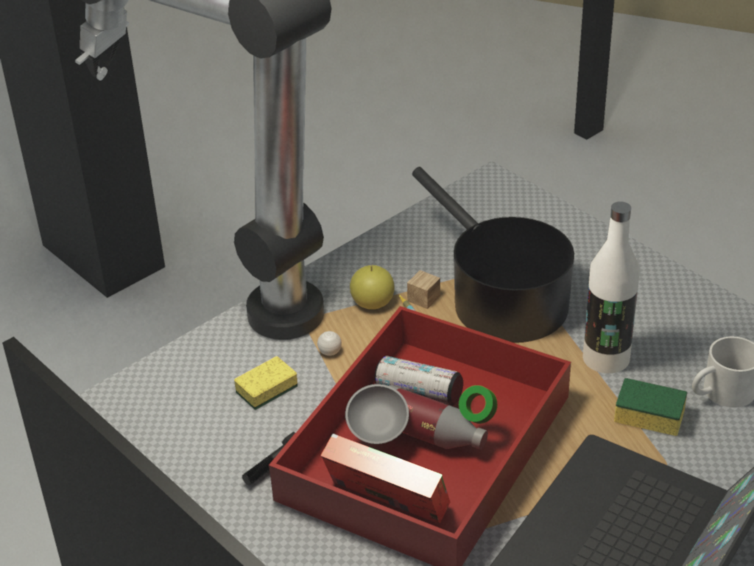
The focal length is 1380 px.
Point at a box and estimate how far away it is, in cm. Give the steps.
Position in the image: (386, 478)
Edge pixels: (322, 453), (449, 502)
Size in the image = √((449 - 322)² + (502 - 453)²) = 136 px
True size ≈ 19.5 cm
Distance from the camera = focal length × true size / size in the image = 1380 × 19.5 / 136 = 197.9 cm
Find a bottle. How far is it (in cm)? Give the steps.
Position in the image: (439, 423)
Edge pixels: (428, 441), (441, 403)
Size in the image = √((441 - 428)² + (441 - 403)²) = 40 px
True size ≈ 6.1 cm
Distance from the camera = focal length × true size / size in the image = 1380 × 6.1 / 40 = 210.4 cm
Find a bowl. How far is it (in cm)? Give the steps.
Position in the image: (377, 413)
Edge pixels: (355, 435), (398, 392)
Size in the image = √((398 - 355)² + (435 - 392)²) = 61 px
True size ≈ 9.2 cm
Distance from the camera = focal length × true size / size in the image = 1380 × 9.2 / 61 = 208.1 cm
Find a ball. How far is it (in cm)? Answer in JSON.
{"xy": [329, 343], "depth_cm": 224.5}
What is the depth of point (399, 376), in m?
2.150
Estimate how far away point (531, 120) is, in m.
4.480
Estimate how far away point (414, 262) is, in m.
2.459
